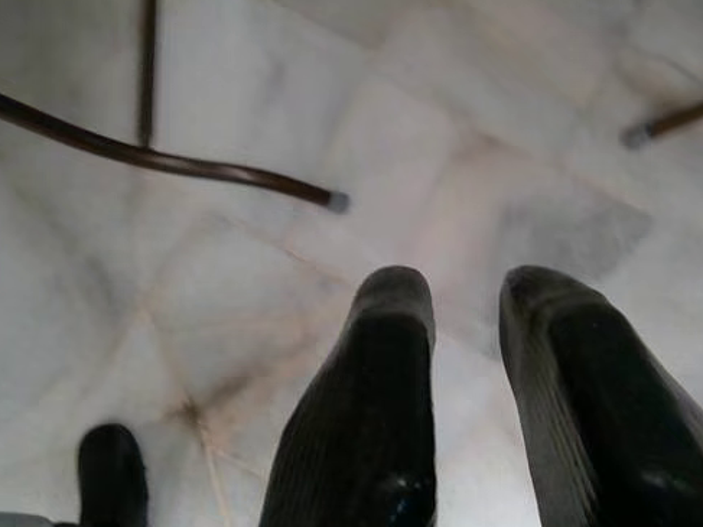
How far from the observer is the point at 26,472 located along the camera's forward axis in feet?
2.27

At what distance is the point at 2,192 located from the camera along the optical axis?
82.8 cm

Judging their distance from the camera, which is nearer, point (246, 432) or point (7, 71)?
point (246, 432)

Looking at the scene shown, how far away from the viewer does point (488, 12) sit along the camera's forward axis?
0.83 m

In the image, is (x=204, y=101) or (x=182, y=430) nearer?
(x=182, y=430)

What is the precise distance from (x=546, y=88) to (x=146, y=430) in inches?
26.21

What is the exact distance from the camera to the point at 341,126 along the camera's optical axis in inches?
30.67

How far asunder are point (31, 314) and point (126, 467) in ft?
0.78

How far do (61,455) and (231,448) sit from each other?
0.20 m

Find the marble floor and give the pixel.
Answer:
(472,88)

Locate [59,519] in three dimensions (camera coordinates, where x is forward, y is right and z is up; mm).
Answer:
(671, -321, -282)

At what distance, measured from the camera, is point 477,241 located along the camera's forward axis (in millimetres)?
707

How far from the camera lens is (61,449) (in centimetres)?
69.2

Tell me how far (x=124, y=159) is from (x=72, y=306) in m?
0.23

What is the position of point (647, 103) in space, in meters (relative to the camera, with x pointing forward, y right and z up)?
(0.767, 0.403, 0.218)

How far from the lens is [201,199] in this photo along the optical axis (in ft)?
2.48

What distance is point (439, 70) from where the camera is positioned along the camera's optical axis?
0.80 meters

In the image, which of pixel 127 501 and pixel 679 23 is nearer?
pixel 127 501
